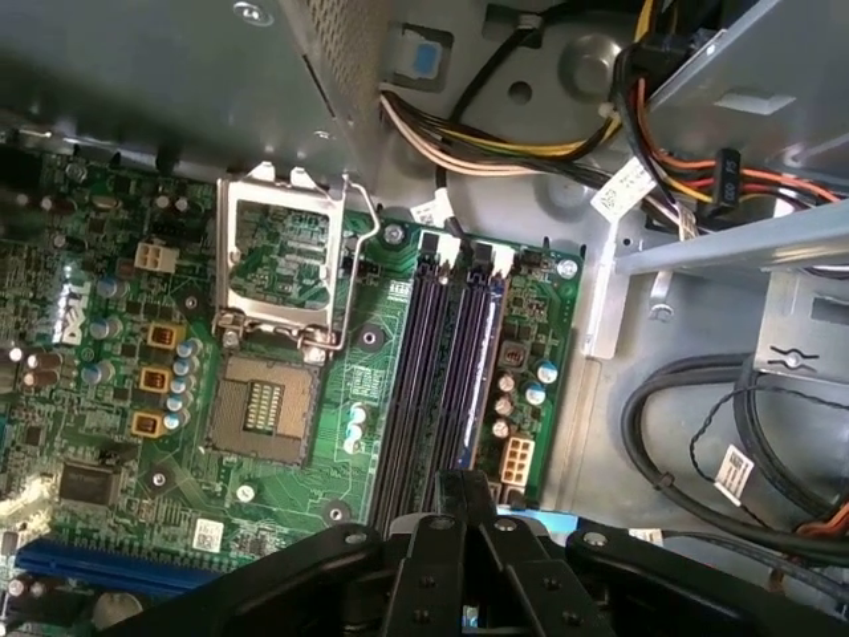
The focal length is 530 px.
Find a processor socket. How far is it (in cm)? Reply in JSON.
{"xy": [273, 405], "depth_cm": 21.5}
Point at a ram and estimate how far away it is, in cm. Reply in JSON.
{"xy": [480, 370], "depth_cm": 18.7}
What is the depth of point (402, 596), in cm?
8.2
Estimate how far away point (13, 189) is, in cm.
19.7
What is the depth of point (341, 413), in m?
0.22
